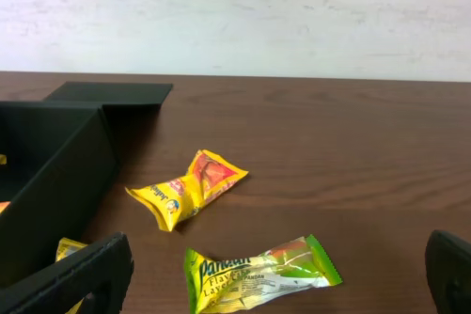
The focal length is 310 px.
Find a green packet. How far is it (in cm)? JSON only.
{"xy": [231, 285], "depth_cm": 22.8}
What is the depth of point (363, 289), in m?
0.253
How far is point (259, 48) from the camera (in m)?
0.589
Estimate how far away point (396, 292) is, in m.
0.251
